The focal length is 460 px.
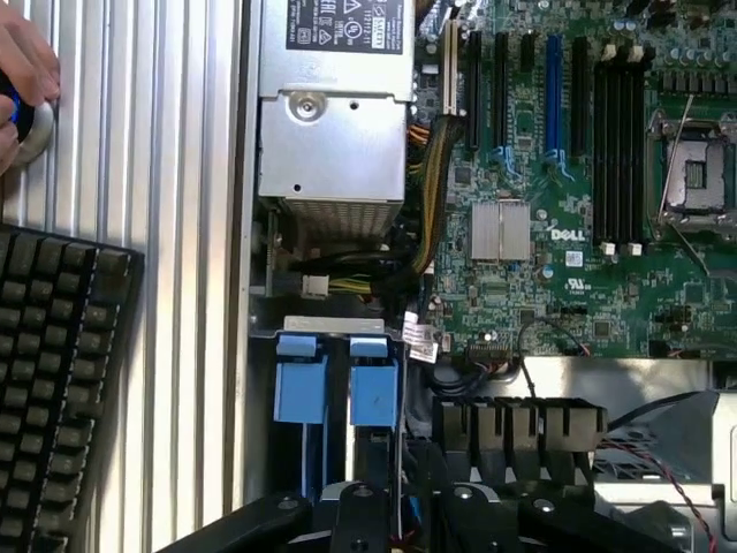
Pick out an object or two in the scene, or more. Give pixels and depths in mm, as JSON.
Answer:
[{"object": "keyboard", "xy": [53, 380], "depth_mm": 318}]

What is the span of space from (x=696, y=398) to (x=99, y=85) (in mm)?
481

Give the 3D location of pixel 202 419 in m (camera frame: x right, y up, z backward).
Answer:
(-0.131, -0.109, -0.357)

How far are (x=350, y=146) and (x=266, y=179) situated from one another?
0.038 meters

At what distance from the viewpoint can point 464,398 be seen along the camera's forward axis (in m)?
0.285

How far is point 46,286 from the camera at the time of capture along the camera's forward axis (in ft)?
1.032

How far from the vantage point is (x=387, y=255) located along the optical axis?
0.258m

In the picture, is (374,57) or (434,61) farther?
(434,61)

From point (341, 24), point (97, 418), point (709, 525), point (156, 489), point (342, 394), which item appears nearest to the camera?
point (341, 24)

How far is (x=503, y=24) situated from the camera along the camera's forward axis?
13.58 inches

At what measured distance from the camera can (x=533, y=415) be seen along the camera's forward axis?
0.263m

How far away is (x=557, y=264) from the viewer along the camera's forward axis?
341 millimetres

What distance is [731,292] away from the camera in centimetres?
34.5

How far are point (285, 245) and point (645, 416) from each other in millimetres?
277

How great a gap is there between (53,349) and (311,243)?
0.199m

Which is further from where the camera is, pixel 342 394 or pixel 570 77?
pixel 570 77

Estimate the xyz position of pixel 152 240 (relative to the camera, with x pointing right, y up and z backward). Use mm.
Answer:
(-170, 33, -357)

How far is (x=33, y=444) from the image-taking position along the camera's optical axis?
1.015ft
